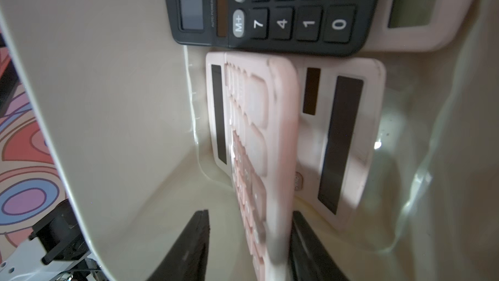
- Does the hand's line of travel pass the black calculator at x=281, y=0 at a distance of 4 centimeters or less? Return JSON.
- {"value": false}
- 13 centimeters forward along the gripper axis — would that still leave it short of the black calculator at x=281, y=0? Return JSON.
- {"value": false}
